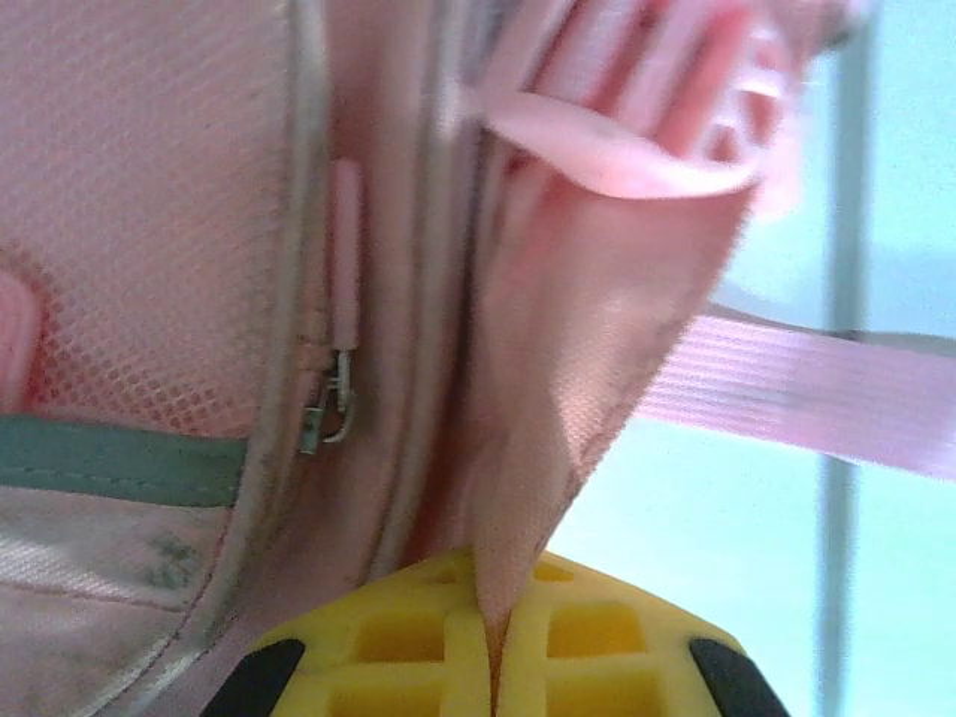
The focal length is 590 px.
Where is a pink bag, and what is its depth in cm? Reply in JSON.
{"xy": [483, 175], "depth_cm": 10.4}
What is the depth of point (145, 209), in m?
0.109
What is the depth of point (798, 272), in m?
0.130
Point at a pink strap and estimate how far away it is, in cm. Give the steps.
Location: (838, 396)
Opposite edges: (796, 445), (820, 334)
Apparent size = √((820 - 796)² + (445 - 334)²) = 114 px
Real size ≈ 2.5 cm
Distance = focal length × real size / apparent size = 590 × 2.5 / 114 = 12.9 cm
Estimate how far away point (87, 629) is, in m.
0.111
